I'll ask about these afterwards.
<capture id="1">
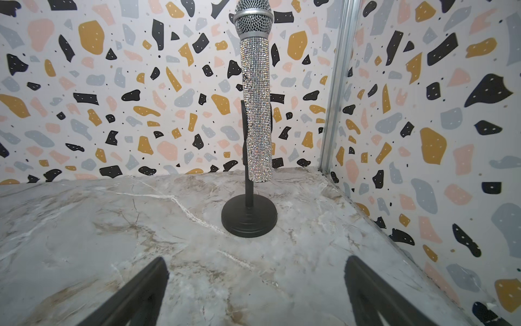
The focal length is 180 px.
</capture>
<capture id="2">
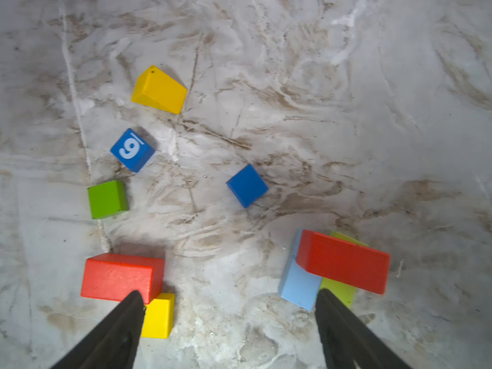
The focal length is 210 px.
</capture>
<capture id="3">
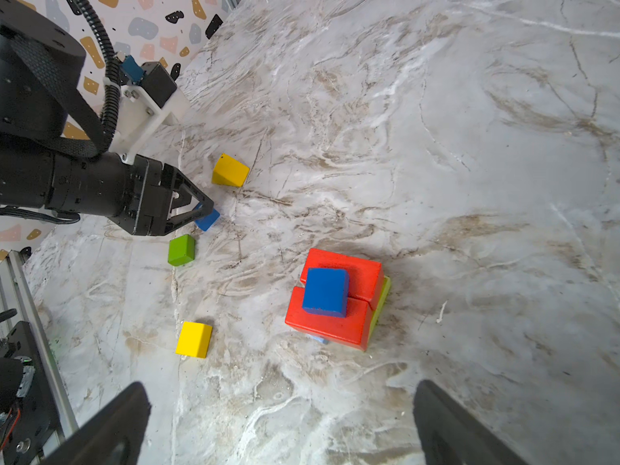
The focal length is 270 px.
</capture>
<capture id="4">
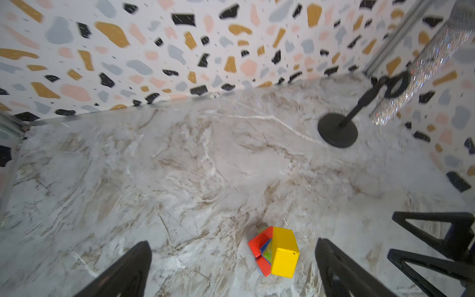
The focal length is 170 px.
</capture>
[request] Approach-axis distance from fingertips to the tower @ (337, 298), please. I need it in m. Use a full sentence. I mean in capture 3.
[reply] Measured along the approach axis, the fingertips are short of the tower @ (337, 298) by 0.090 meters.
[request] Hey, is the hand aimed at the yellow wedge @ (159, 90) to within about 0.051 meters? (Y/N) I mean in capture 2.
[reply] N.
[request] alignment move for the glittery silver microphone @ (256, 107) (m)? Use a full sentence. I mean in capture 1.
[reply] The sideways and vertical offset from the gripper's axis to the glittery silver microphone @ (256, 107) is 0.004 meters right and 0.036 meters up.
